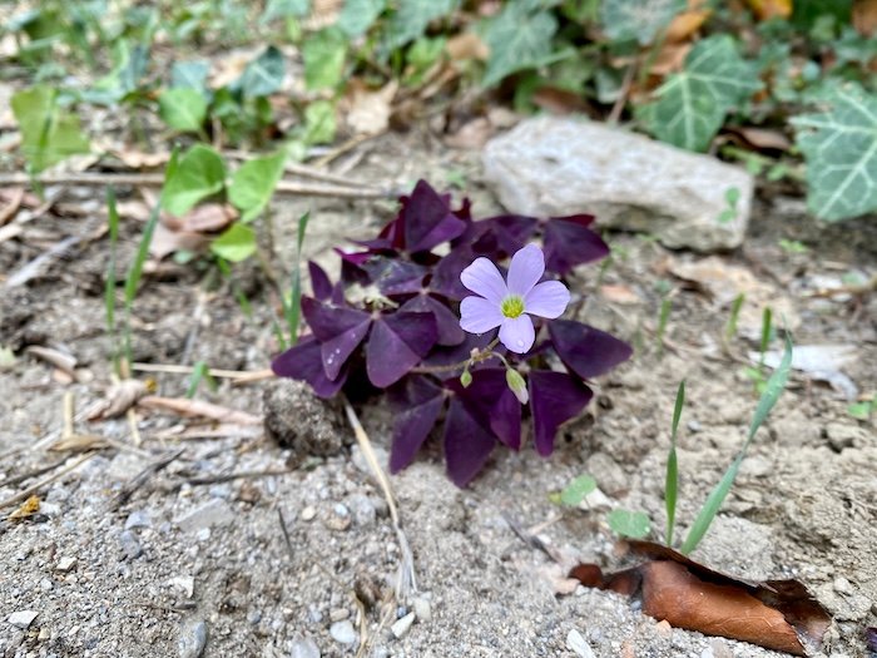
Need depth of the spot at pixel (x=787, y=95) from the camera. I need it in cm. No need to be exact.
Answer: Around 44 cm.
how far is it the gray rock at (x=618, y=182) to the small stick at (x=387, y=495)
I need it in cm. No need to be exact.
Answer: Around 18 cm.
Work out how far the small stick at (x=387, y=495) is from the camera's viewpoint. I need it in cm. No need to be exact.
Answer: Around 29 cm.
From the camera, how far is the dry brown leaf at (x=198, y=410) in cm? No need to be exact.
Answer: Around 32 cm.
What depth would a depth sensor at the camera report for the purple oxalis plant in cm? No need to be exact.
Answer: Around 29 cm.
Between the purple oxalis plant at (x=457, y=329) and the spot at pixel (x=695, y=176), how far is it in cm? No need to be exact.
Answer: Around 17 cm.
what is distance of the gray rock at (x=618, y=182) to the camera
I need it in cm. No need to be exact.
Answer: Around 40 cm.
